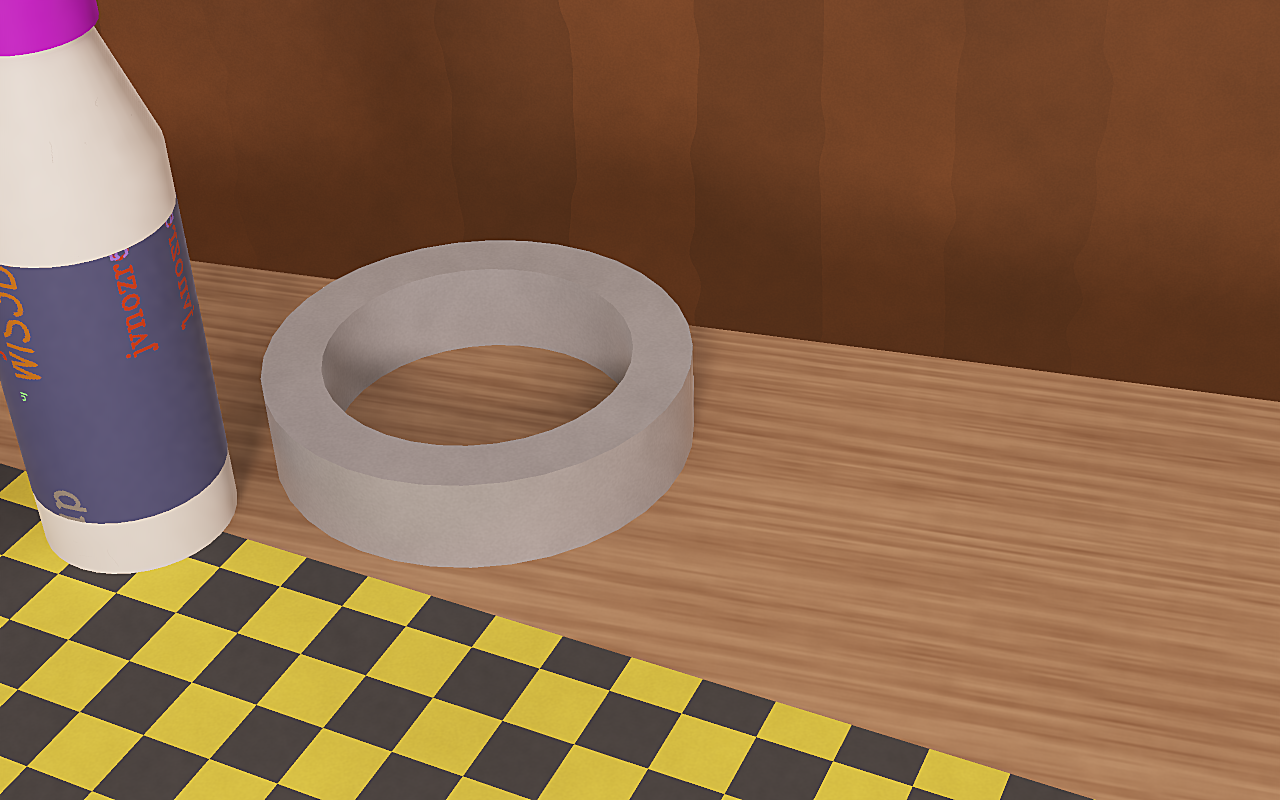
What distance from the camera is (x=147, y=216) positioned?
1.235 feet

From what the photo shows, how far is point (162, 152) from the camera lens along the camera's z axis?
1.246 ft

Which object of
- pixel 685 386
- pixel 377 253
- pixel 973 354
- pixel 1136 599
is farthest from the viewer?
pixel 377 253

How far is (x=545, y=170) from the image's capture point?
0.761 meters

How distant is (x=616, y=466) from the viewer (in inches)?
16.34

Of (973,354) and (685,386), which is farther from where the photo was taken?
(973,354)

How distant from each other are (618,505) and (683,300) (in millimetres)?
365

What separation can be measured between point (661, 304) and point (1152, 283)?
32.2cm

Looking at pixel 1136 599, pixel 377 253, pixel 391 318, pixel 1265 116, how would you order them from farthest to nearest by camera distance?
pixel 377 253
pixel 1265 116
pixel 391 318
pixel 1136 599

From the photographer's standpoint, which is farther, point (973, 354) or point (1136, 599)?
point (973, 354)

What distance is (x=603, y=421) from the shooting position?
420 mm

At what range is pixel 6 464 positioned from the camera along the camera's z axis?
453mm

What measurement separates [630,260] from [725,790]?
1.437 feet

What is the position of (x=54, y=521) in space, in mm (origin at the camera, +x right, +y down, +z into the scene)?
(-133, 28, 415)

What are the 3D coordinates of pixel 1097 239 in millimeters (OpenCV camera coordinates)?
(178, -63, 709)

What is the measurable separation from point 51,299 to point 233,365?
0.113m

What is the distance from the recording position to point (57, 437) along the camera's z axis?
1.298ft

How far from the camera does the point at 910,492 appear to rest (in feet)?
1.422

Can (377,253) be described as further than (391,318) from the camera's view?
Yes

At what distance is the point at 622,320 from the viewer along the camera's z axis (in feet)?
1.497

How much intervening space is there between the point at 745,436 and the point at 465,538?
81mm

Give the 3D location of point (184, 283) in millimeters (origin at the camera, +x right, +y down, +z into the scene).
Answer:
(-99, -25, 395)

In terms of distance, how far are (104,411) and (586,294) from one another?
130mm
